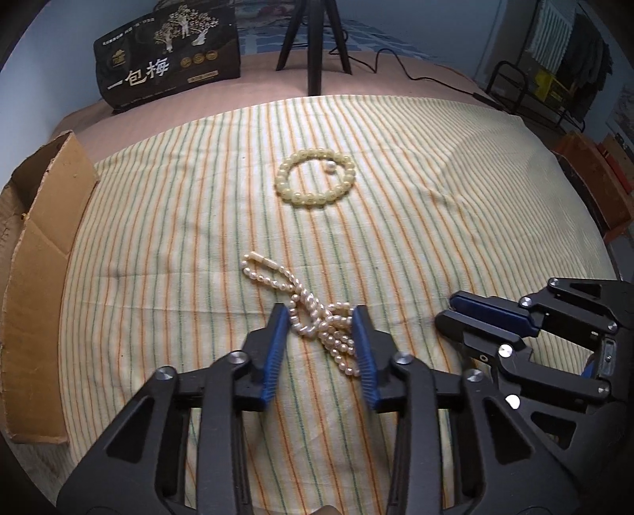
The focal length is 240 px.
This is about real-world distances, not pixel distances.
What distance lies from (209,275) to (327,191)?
0.090 metres

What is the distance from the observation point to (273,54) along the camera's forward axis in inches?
13.56

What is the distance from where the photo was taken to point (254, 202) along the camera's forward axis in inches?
6.06

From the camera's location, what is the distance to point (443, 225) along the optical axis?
0.155 metres

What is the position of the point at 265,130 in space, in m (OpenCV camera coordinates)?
(-0.047, -0.107, 0.197)

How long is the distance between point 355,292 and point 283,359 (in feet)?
0.169

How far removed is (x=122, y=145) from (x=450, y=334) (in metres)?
0.353

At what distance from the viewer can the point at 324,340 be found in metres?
0.113

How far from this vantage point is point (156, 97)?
256mm

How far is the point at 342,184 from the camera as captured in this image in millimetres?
162

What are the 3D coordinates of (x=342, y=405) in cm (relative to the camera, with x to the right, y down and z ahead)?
(1.2, 7.3, 9.9)

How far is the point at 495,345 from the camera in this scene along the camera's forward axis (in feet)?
0.292

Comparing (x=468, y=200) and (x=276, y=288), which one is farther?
(x=468, y=200)

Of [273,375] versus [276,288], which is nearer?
[273,375]

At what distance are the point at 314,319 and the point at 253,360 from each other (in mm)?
47

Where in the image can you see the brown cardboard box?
[36, 254]

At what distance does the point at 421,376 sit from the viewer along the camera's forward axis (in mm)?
67

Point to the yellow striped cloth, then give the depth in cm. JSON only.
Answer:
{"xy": [456, 238], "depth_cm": 15.0}

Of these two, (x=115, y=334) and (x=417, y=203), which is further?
(x=417, y=203)
